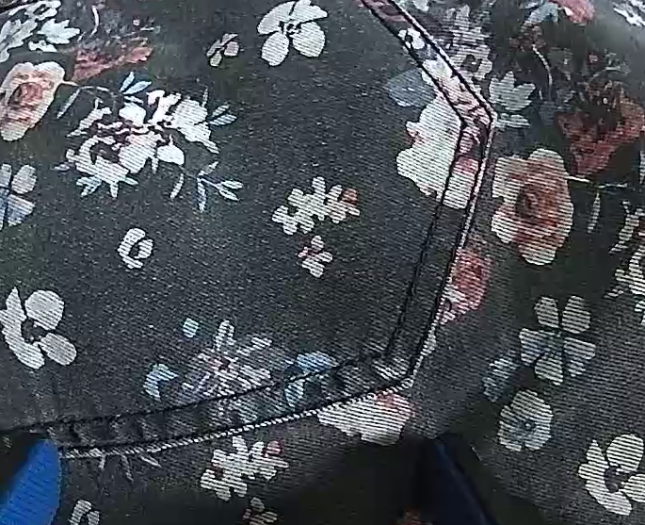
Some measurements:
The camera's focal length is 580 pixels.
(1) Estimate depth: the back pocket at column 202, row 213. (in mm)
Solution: Approximately 119 millimetres.
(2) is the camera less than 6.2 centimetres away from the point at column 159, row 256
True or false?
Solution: False.
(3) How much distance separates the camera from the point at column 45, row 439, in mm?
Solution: Approximately 99 millimetres.
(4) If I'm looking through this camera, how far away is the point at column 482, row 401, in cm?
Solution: Approximately 10.7 centimetres.
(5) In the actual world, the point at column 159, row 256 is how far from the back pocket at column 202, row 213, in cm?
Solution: Approximately 1.3 centimetres.
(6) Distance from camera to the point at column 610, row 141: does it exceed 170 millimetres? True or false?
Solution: False.
